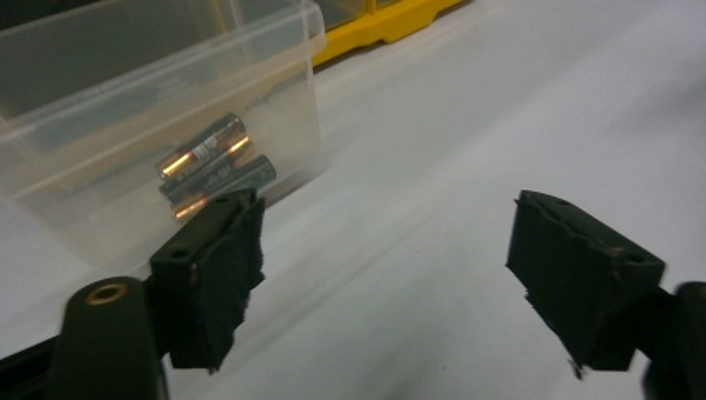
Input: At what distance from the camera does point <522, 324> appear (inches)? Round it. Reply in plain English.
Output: Close to 6 inches.
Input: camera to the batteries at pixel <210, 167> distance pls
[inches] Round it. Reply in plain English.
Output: Maybe 6 inches.
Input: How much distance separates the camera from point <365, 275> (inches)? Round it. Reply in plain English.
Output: Roughly 7 inches.
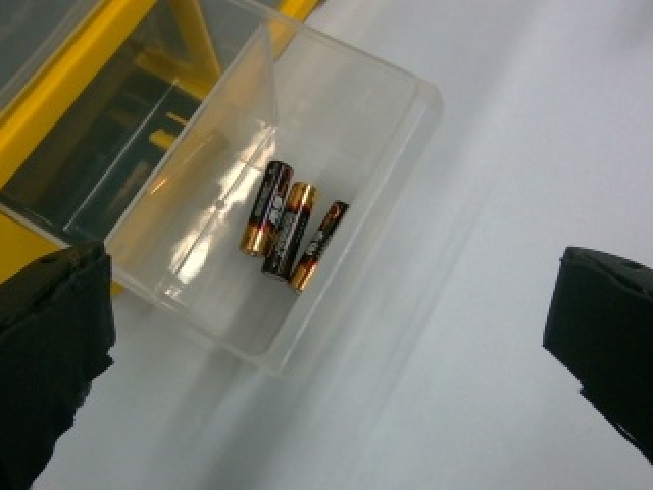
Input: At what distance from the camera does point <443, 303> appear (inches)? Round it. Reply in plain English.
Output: Close to 9 inches.
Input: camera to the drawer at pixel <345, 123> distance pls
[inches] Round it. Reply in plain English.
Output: Maybe 8 inches.
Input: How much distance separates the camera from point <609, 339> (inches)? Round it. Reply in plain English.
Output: Roughly 3 inches.
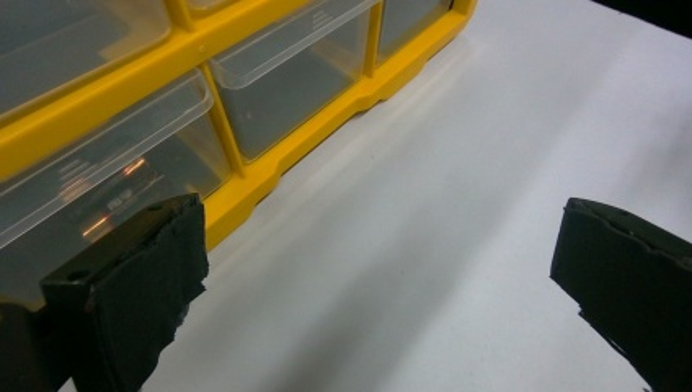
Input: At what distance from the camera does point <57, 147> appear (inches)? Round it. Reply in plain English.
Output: Close to 4 inches.
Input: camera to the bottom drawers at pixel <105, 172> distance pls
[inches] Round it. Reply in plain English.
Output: Maybe 5 inches.
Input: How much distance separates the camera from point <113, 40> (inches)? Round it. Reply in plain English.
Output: Roughly 5 inches.
